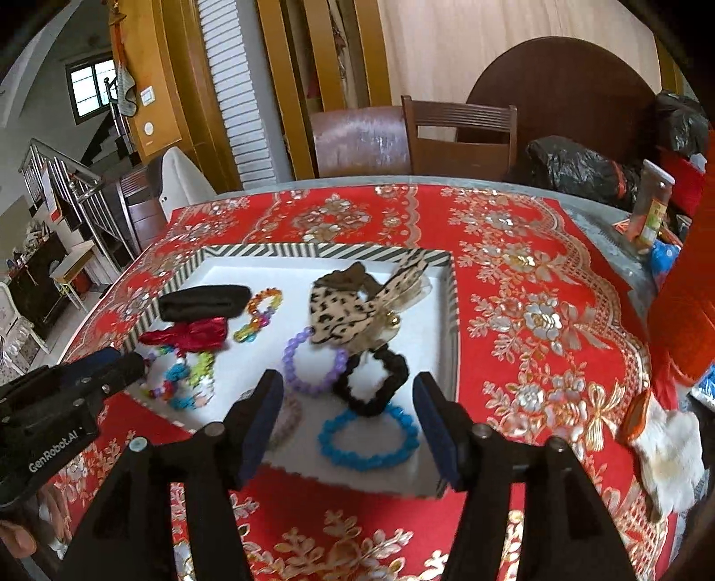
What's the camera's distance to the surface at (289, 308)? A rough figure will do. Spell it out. Twenty-nine centimetres
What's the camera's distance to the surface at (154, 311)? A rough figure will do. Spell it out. Twenty-eight centimetres
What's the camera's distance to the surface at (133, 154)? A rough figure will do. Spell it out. Two hundred thirty centimetres
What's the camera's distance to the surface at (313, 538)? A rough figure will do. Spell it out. Thirteen centimetres
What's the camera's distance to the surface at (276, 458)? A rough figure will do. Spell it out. Eighteen centimetres
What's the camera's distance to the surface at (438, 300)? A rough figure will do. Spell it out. Twenty-six centimetres
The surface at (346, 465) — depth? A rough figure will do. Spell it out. Seventeen centimetres
